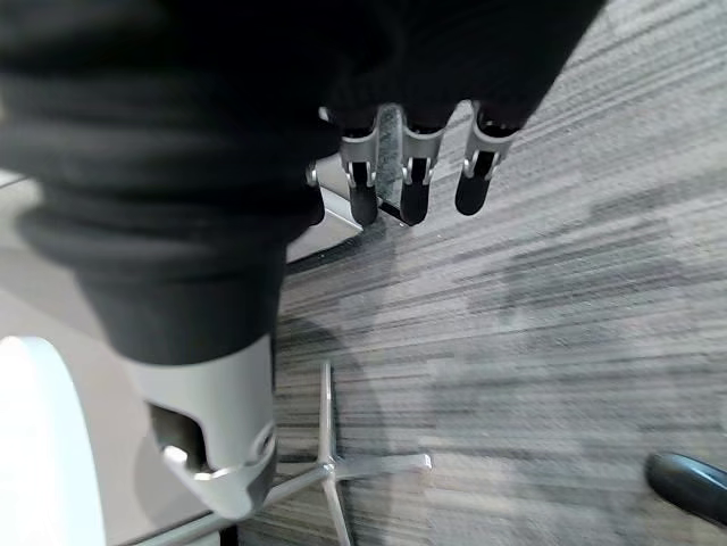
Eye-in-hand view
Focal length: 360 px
I need to know which is nearer the camera, point (411,302) or point (485,88). Tell me briefly.

Point (485,88) is nearer the lens.

I need to know which is nearer the camera, point (534,174) or point (478,108). Tell me briefly.

Point (478,108) is nearer the lens.

I need to know which is nearer the camera, point (38,215) or point (400,99). Tell me briefly.

Point (38,215) is nearer the lens.

Estimate the distance between the camera and point (299,369). Tell me briefly.

Somewhere near 874 millimeters.

How distant is point (485,88) from point (534,174)? Tell me briefly.

That's roughly 618 millimeters.

